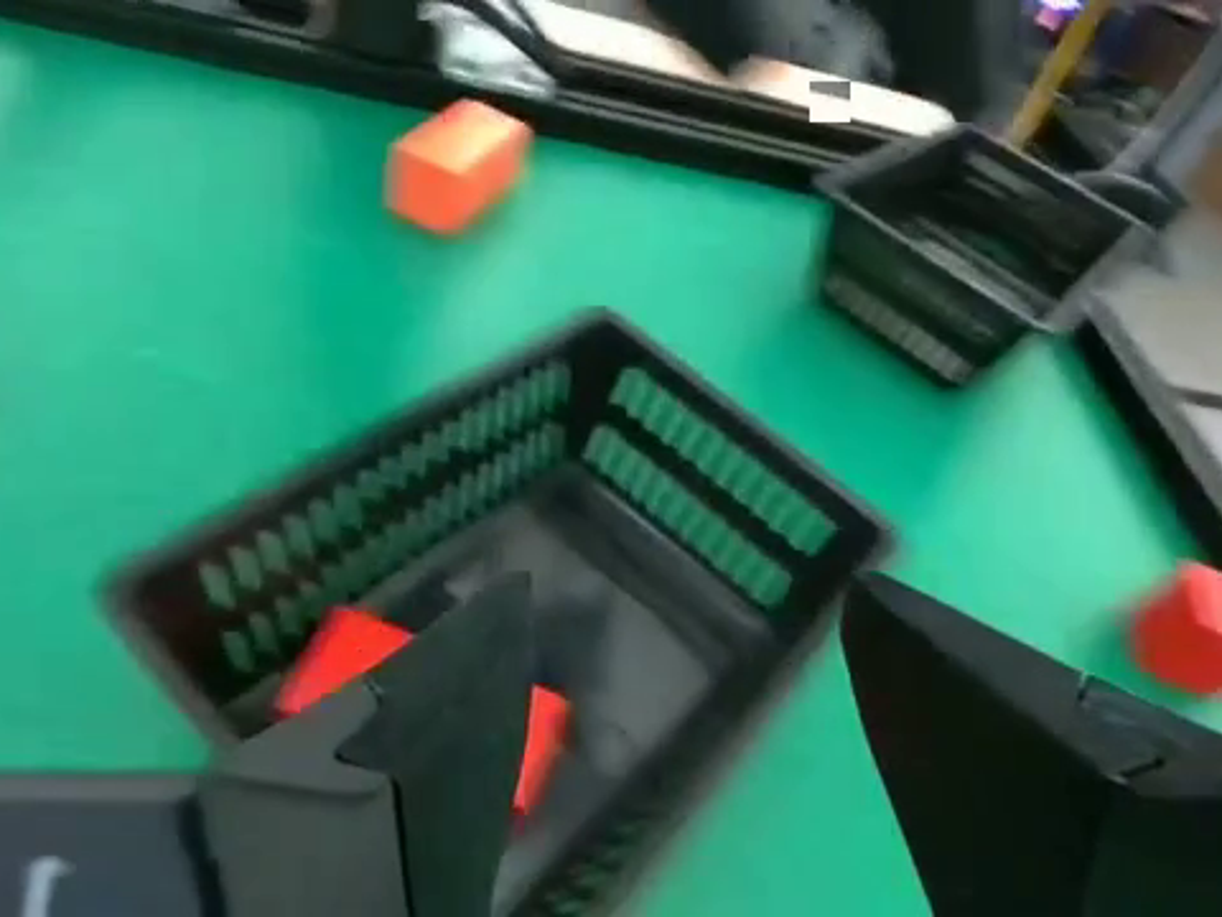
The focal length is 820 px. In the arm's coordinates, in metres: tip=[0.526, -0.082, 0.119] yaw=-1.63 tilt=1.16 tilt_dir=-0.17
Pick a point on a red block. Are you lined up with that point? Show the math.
Red block: pixel (1213, 638)
Where the gripper would land if lowered vertically: (543, 872)
Offset right in the image ≈ 0.213 m
Offset up in the image ≈ 0.083 m
Image right, in the arm's axes = (cos(yaw), sin(yaw)) = (cos(-1.63), sin(-1.63)) = (-0.059, -0.998)
Image up, in the arm's axes = (-sin(yaw), cos(yaw)) = (0.998, -0.059)
Move = offset right × image right + offset up × image up = 0.213 × (-0.059, -0.998) + 0.083 × (0.998, -0.059) = (0.070, -0.217) m
Goal = tip + move = (0.526, -0.082) + (0.070, -0.217) = (0.596, -0.299) m
Length of the move = √(0.070² + (-0.217)²) = 0.228 m
Lined up (within 0.02 m)? 0.228 ≥ 0.02, so no
